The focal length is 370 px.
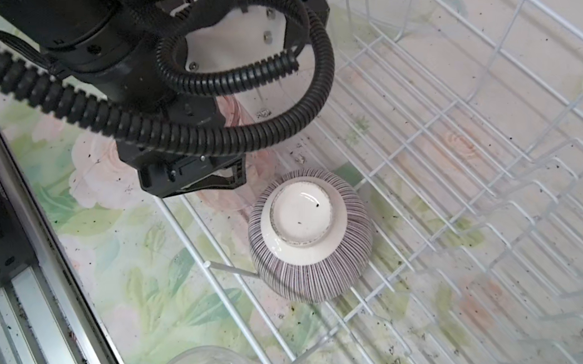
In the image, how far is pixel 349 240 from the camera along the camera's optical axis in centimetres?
29.0

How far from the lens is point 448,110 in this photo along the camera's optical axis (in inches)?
15.48

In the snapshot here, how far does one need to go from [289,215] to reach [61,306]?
25.1 cm

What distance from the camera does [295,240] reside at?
0.924 ft

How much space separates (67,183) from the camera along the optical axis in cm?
42.9

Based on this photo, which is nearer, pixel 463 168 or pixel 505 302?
pixel 505 302

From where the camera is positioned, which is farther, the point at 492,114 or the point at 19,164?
the point at 19,164

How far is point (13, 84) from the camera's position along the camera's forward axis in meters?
0.132

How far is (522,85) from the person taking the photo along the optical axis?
39.2 cm

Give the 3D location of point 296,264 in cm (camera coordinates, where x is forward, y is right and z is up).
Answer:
(28.6, 0.5, -6.1)

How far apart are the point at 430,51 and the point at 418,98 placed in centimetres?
6.3

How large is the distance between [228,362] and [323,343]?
3.32 inches

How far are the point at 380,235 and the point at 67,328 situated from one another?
1.021 feet

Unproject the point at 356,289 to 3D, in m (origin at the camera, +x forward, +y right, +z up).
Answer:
(0.321, 0.058, -0.089)

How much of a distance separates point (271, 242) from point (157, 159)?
0.330 feet

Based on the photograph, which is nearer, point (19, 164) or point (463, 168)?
point (463, 168)

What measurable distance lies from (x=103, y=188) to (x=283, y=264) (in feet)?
0.784

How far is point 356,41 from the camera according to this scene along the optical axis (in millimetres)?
447

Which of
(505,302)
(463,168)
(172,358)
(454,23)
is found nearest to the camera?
(505,302)

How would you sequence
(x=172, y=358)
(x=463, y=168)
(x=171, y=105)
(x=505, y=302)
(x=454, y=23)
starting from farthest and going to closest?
(x=454, y=23)
(x=463, y=168)
(x=172, y=358)
(x=505, y=302)
(x=171, y=105)

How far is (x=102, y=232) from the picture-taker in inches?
15.76

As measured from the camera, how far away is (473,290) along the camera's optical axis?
32.0cm

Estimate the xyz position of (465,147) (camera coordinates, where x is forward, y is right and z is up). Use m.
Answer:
(0.374, 0.183, 0.033)
